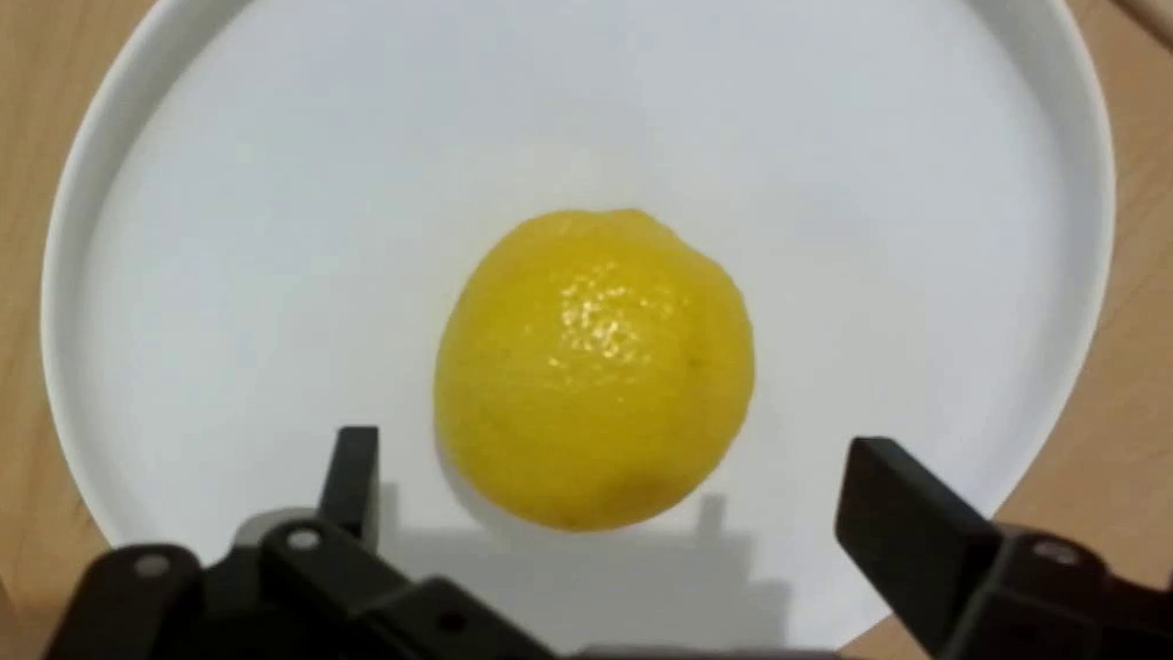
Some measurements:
Left or right: in which direction does the white plate at (374, 94) need to move to be horizontally centred, with the camera kept still?
right
To put the lemon at the white plate at (374, 94), which way in the frame must it move? Answer with up or down.
up
I need to know whether the lemon is too wide for fingers that open to 0.03 metres. Is it?
yep
Is the white plate at (374, 94) to the left or right of the lemon in the image?
left
